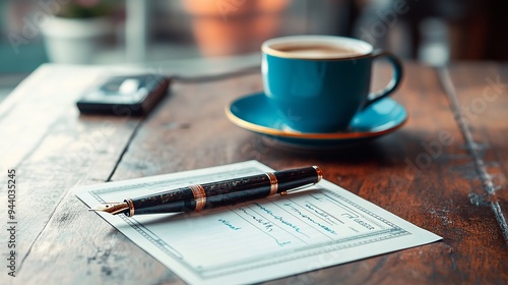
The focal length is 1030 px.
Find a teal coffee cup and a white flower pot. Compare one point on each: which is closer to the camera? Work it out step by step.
Teal coffee cup: at (322, 80), depth ≈ 77.8 cm
White flower pot: at (73, 38), depth ≈ 188.2 cm
Compare the depths: 77.8 < 188.2
Closer to the camera: teal coffee cup
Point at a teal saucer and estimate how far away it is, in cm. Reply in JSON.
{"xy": [282, 133], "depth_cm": 77.1}
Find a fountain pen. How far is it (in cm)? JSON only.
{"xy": [216, 192], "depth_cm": 67.3}
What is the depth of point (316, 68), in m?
0.776
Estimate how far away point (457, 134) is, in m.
0.845
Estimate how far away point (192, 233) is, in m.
0.639
